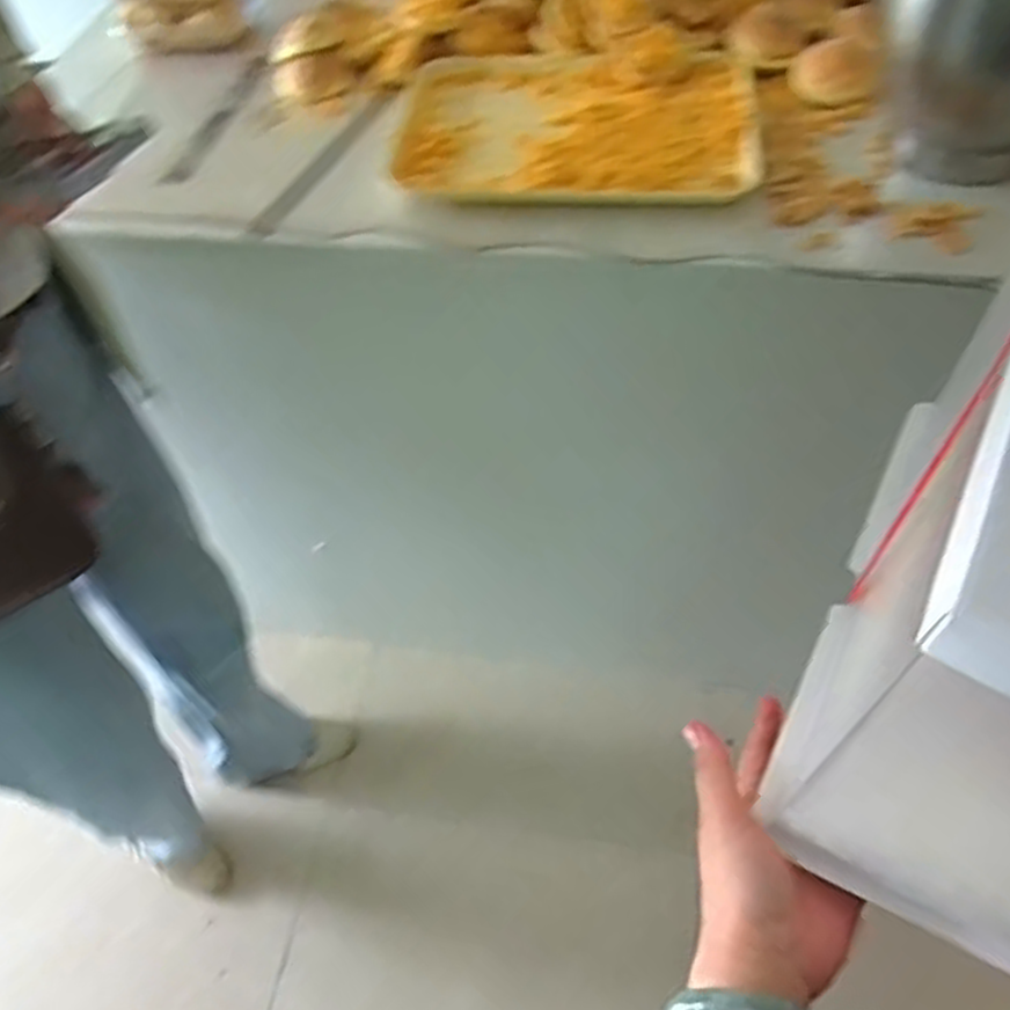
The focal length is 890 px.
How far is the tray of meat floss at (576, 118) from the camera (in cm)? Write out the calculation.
Opposite edges: (397, 127), (760, 127)
Actual size ~ 38.4 cm
Size in the image = 760 - 397 = 363 px
Distance = focal length * actual size / size in the image = 890 * 38.4 / 363 = 94.1 cm
